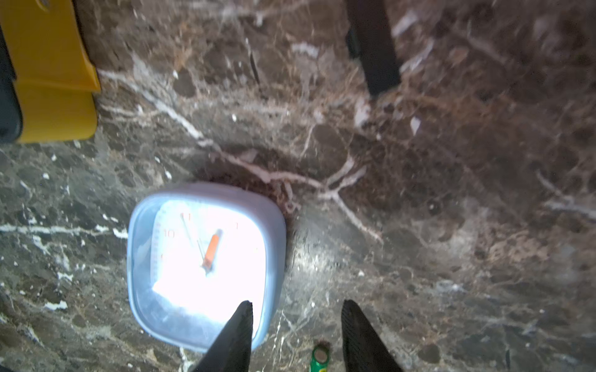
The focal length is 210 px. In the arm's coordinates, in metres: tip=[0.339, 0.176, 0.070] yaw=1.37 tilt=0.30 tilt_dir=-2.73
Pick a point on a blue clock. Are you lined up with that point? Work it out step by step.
Blue clock: at (206, 264)
Going straight down, the gripper lands at: (310, 248)
Offset right in the image ≈ -0.060 m
Offset up in the image ≈ 0.003 m
Image right, in the arm's axes = (cos(yaw), sin(yaw)) = (cos(1.37), sin(1.37)) = (0.199, 0.980)
Image up, in the arm's axes = (-sin(yaw), cos(yaw)) = (-0.980, 0.199)
Move = offset right * image right + offset up * image up = -0.060 * (0.199, 0.980) + 0.003 * (-0.980, 0.199) = (-0.015, -0.058) m
Target = tip + move = (0.339, 0.176) + (-0.015, -0.058) = (0.324, 0.118) m
Distance to move = sqrt((-0.015)^2 + (-0.058)^2) = 0.060 m
Lined up (within 0.02 m)? 0.060 >= 0.02, so no
